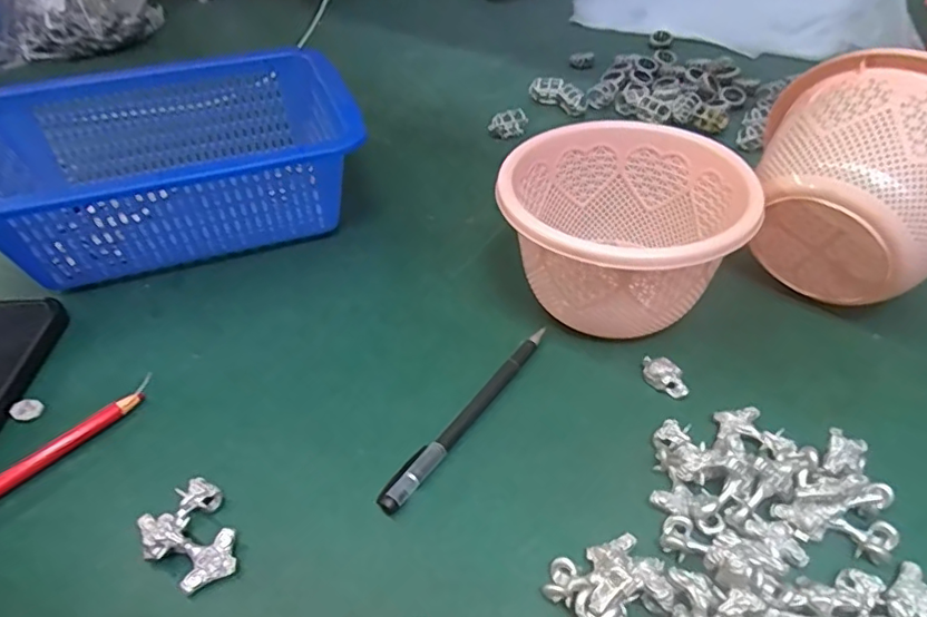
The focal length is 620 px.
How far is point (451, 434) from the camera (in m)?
0.344
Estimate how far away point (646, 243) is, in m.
0.351
